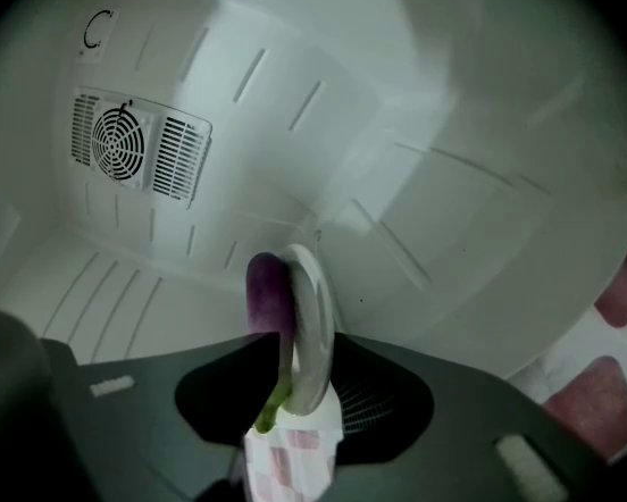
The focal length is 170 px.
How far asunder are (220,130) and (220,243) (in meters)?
0.145

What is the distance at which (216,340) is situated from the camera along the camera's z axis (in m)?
0.209

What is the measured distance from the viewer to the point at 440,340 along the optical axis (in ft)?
0.221

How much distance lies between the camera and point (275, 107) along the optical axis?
0.438ft

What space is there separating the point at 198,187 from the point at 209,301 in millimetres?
175

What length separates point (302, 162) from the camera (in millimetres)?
173

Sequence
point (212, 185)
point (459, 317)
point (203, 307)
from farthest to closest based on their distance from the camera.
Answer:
point (203, 307)
point (212, 185)
point (459, 317)

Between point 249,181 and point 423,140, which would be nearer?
point 423,140

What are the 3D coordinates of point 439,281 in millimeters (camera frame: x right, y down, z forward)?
(65, 15, 77)

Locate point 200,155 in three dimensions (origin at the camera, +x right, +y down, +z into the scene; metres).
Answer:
(-0.118, -0.103, 0.147)

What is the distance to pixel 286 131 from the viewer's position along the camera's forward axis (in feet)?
0.492

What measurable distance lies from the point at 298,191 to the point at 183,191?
0.138m

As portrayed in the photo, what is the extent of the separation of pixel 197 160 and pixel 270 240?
133 millimetres

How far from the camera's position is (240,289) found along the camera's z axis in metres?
0.281

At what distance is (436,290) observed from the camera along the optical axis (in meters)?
0.077

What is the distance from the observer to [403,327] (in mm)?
85

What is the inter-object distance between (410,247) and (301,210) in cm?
14.3

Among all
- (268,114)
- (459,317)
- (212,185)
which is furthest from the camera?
(212,185)

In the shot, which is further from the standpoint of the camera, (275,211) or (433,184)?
(275,211)

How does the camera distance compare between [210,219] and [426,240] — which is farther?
[210,219]

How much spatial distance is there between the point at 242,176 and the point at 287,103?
0.291 ft

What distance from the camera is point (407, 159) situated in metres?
0.116

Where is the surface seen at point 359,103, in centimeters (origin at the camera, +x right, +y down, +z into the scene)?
(4.7, -14.6, 13.9)
